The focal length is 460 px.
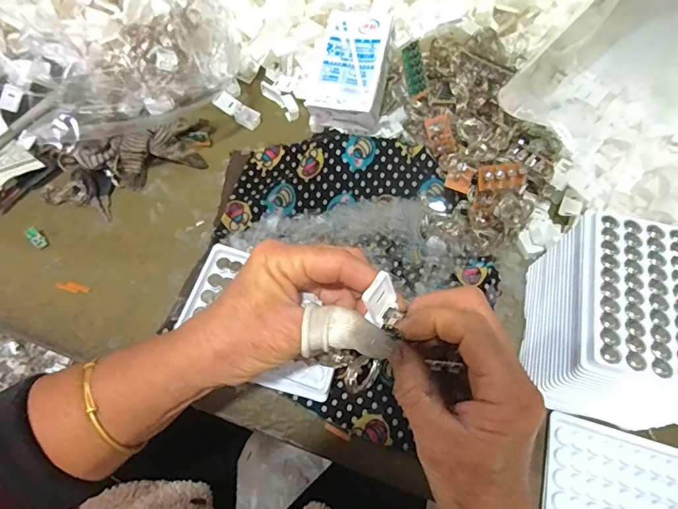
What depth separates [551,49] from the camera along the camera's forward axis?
1.643ft

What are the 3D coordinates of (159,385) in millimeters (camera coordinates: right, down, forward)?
(-100, 73, 256)

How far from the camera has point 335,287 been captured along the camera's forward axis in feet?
0.96

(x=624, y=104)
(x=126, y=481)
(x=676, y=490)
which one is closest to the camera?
(x=676, y=490)

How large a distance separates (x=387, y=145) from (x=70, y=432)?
0.34 meters

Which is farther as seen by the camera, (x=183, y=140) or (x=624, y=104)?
(x=183, y=140)

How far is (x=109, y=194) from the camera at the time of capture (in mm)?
462

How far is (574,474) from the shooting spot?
0.34 metres

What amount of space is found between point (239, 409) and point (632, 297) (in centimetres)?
30.6

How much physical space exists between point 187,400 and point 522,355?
276 mm

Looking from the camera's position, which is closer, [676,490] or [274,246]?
[274,246]

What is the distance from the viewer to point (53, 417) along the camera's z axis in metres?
0.25

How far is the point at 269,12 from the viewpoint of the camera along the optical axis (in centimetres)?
52.4

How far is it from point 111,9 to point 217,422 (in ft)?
1.65

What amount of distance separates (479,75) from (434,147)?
84 millimetres

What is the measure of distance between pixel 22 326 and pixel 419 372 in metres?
0.36

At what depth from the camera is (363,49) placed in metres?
0.45

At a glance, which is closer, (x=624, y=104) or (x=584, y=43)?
(x=624, y=104)

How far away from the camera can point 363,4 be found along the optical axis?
1.618 ft

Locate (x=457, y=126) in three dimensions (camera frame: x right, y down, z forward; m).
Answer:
(0.110, -0.118, 0.423)

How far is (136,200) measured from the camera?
46.6 cm

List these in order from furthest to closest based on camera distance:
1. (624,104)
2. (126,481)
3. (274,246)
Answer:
(126,481) > (624,104) > (274,246)

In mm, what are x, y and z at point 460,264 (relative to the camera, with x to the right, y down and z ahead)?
(113, 9, 427)
